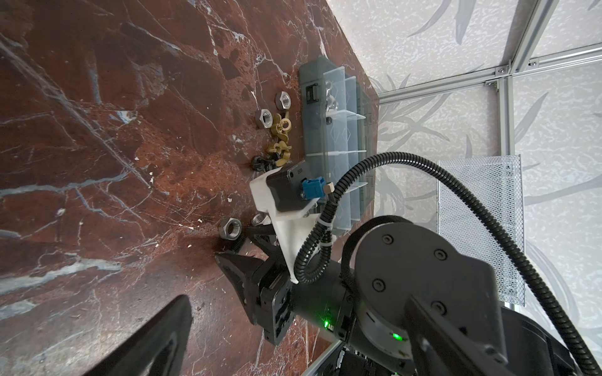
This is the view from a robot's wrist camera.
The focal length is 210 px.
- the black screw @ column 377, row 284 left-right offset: 1.6 in right.
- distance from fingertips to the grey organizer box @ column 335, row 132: 14.3 in.
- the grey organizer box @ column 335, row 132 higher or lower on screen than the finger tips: Higher.
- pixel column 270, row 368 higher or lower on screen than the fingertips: Lower.
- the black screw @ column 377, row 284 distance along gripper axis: 0.6 in.
